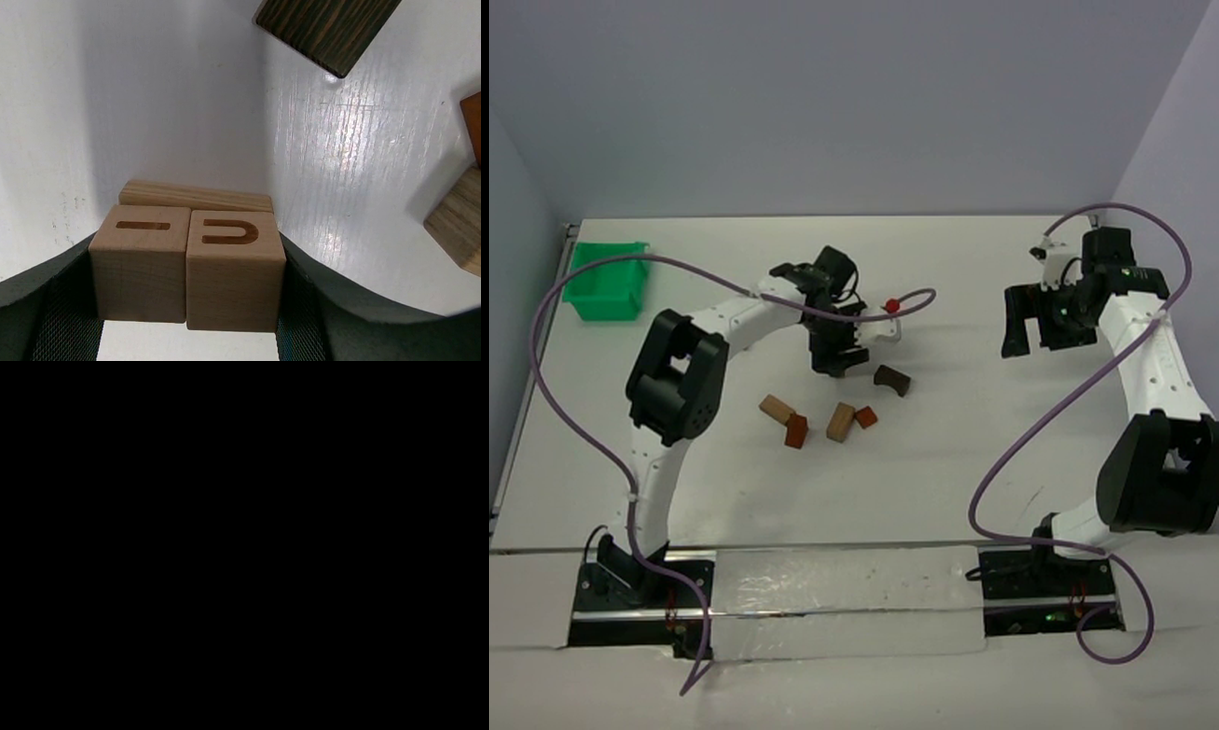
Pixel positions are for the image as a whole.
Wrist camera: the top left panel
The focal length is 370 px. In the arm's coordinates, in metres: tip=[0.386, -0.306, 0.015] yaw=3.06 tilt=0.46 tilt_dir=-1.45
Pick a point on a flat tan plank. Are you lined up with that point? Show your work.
Flat tan plank: at (195, 197)
Spot straight below the gripper: (190, 234)
Offset right in the picture ≈ 0.002 m
Offset up in the picture ≈ 0.016 m
Picture right, in the arm's axes = (cos(yaw), sin(yaw)) = (cos(3.06), sin(3.06)) = (-0.997, 0.082)
Picture up, in the arm's axes = (-sin(yaw), cos(yaw)) = (-0.082, -0.997)
Move = offset right · picture right + offset up · picture up = 0.002 · (-0.997, 0.082) + 0.016 · (-0.082, -0.997) = (-0.003, -0.016) m
New position = tip + move = (0.386, -0.306) + (-0.003, -0.016) = (0.383, -0.322) m
Distance to move = √((-0.003)² + (-0.016)²) = 0.016 m
Lined up (within 0.02 m)? 0.016 < 0.02, so yes
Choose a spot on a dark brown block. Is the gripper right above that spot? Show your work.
Dark brown block: at (337, 6)
Spot straight below the gripper: (190, 234)
Offset right in the picture ≈ 0.041 m
Offset up in the picture ≈ 0.083 m
Picture right, in the arm's axes = (cos(yaw), sin(yaw)) = (cos(3.06), sin(3.06)) = (-0.997, 0.082)
Picture up, in the arm's axes = (-sin(yaw), cos(yaw)) = (-0.082, -0.997)
Move = offset right · picture right + offset up · picture up = 0.041 · (-0.997, 0.082) + 0.083 · (-0.082, -0.997) = (-0.048, -0.079) m
New position = tip + move = (0.386, -0.306) + (-0.048, -0.079) = (0.338, -0.385) m
Distance to move = √((-0.048)² + (-0.079)²) = 0.092 m
Lined up (within 0.02 m)? 0.092 ≥ 0.02, so no
